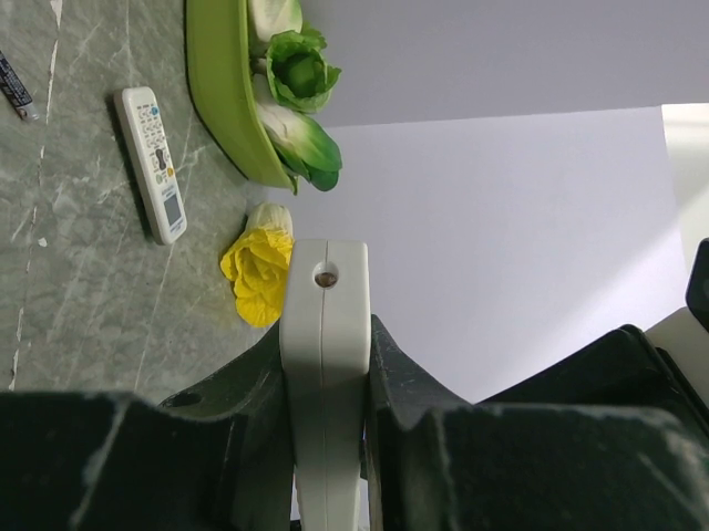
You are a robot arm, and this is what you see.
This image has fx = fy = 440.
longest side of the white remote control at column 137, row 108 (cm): 12.8
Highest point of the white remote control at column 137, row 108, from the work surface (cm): 2.4
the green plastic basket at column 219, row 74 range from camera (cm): 48.3
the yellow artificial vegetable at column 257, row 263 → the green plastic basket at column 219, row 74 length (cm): 25.6
